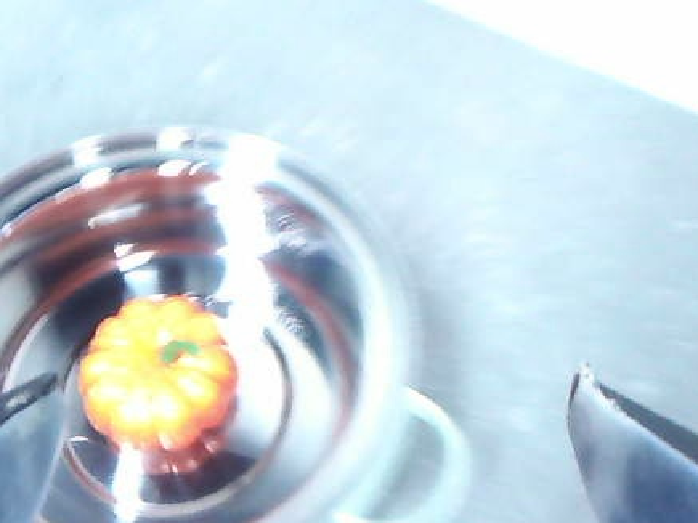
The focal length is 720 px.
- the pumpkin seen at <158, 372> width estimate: 0.082 m.
